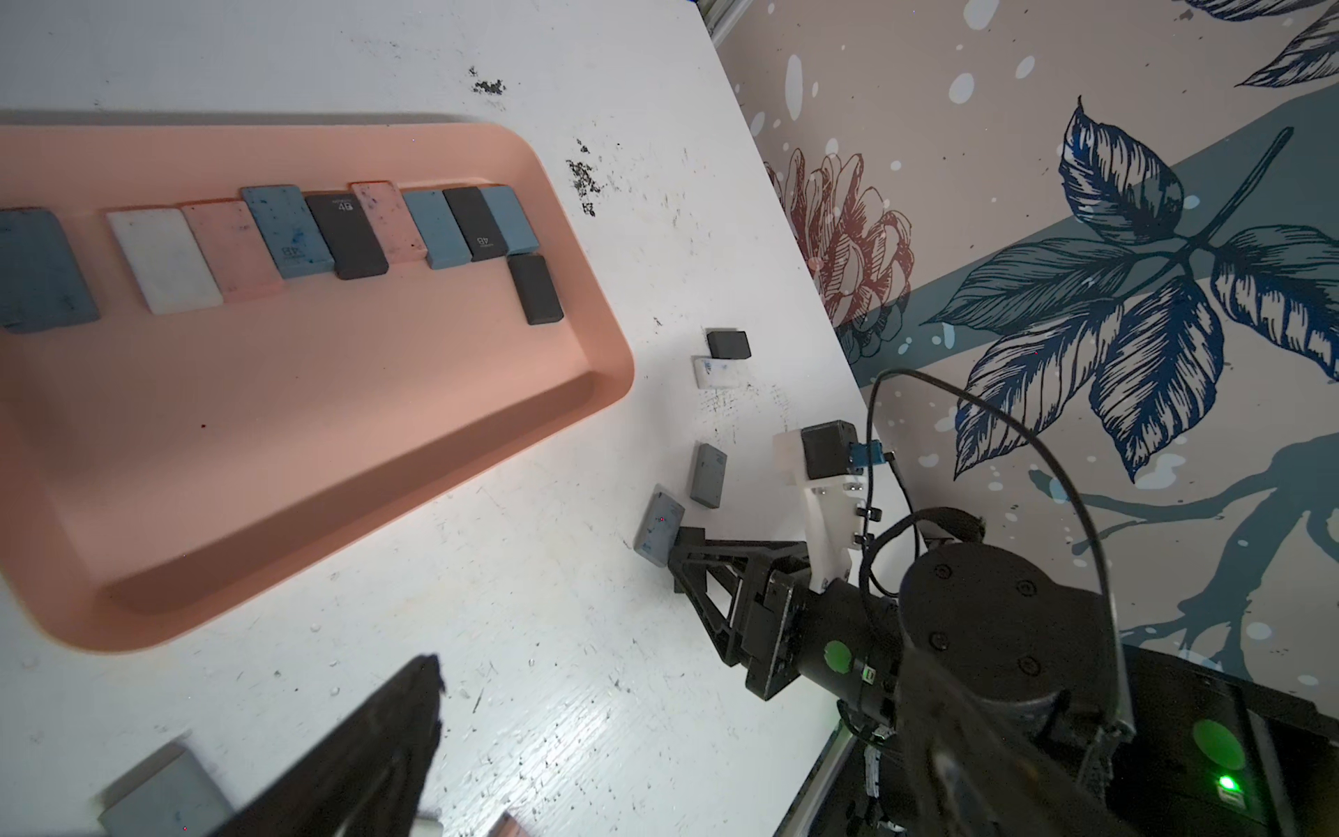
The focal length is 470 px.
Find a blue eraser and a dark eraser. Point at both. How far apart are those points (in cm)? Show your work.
Blue eraser: pixel (276, 204), depth: about 24.3 cm
Dark eraser: pixel (337, 210), depth: about 26.0 cm
Gap in the image plane: about 2.0 cm
Depth gap = 26.0 - 24.3 = 1.7 cm
Straight-line distance = sqrt(gap in the image plane^2 + depth gap^2) = sqrt(2.0^2 + 1.7^2) = 2.6 cm
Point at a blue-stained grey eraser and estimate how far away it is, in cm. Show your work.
Position in the image: (448, 251)
Opposite edges: (424, 191), (452, 265)
Size in the image = sqrt((452 - 424)^2 + (265 - 191)^2) = 79 px
True size: about 4.8 cm
Depth = focal length * true size / size in the image = 470 * 4.8 / 79 = 28.6 cm
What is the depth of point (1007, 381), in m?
0.52
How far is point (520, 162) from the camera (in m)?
0.32
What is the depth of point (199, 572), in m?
0.20
